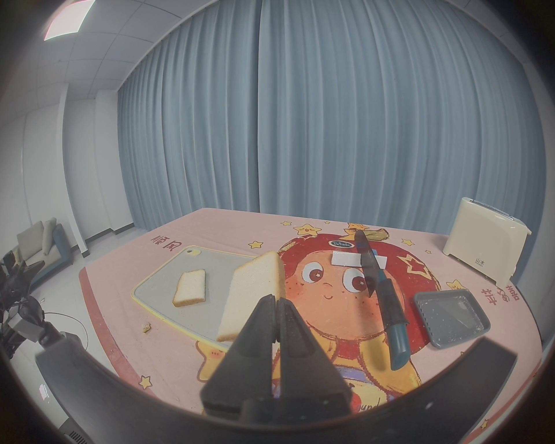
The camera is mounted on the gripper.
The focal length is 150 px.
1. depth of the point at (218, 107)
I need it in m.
0.969
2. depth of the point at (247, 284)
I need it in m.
0.116
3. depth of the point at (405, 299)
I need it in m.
0.187
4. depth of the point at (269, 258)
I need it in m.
0.130
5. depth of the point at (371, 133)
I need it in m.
0.718
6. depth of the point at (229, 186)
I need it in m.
1.191
